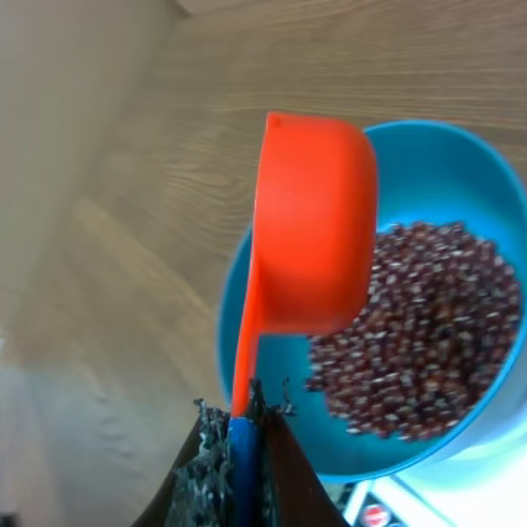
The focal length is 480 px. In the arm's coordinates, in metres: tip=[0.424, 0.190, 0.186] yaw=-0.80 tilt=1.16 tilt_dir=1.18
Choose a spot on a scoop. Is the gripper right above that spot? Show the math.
Scoop: pixel (315, 182)
Spot straight below the gripper: (525, 503)
Gap right in the picture ≈ 0.019 m, after correcting for the viewing angle (in raw pixels, the point is left of the landing spot)
Gap up in the picture ≈ 0.057 m
Picture right, in the arm's axes = (cos(yaw), sin(yaw)) = (cos(-0.80), sin(-0.80)) = (0.697, -0.717)
Picture up, in the arm's axes = (-sin(yaw), cos(yaw)) = (0.717, 0.697)
Move = gap right * picture right + gap up * picture up = 0.019 * (0.697, -0.717) + 0.057 * (0.717, 0.697) = (0.054, 0.026) m
Goal = tip + move = (0.424, 0.190) + (0.054, 0.026) = (0.478, 0.216) m
Length of the move = sqrt(0.054^2 + 0.026^2) = 0.060 m
Lined up (within 0.02 m)? 0.060 >= 0.02, so no
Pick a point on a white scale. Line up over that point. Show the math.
White scale: pixel (495, 485)
Spot straight below the gripper: (525, 503)
Gap right in the picture ≈ -0.010 m
Gap up in the picture ≈ 0.008 m
Picture right, in the arm's axes = (cos(yaw), sin(yaw)) = (cos(-0.80), sin(-0.80)) = (0.697, -0.717)
Picture up, in the arm's axes = (-sin(yaw), cos(yaw)) = (0.717, 0.697)
Move = gap right * picture right + gap up * picture up = -0.010 * (0.697, -0.717) + 0.008 * (0.717, 0.697) = (-0.001, 0.013) m
Goal = tip + move = (0.424, 0.190) + (-0.001, 0.013) = (0.423, 0.203) m
Length of the move = sqrt((-0.001)^2 + 0.013^2) = 0.013 m
Lined up before moving (within 0.02 m)? 0.013 < 0.02, so yes
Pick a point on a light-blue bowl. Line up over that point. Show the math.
Light-blue bowl: pixel (450, 182)
Spot straight below the gripper: (525, 503)
Gap right in the picture ≈ 0.017 m, after correcting for the viewing angle (in raw pixels, the point is left of the landing spot)
Gap up in the picture ≈ 0.144 m
Picture right, in the arm's axes = (cos(yaw), sin(yaw)) = (cos(-0.80), sin(-0.80)) = (0.697, -0.717)
Picture up, in the arm's axes = (-sin(yaw), cos(yaw)) = (0.717, 0.697)
Move = gap right * picture right + gap up * picture up = 0.017 * (0.697, -0.717) + 0.144 * (0.717, 0.697) = (0.115, 0.088) m
Goal = tip + move = (0.424, 0.190) + (0.115, 0.088) = (0.539, 0.278) m
Length of the move = sqrt(0.115^2 + 0.088^2) = 0.145 m
Lined up before moving (within 0.02 m)? 0.145 >= 0.02, so no
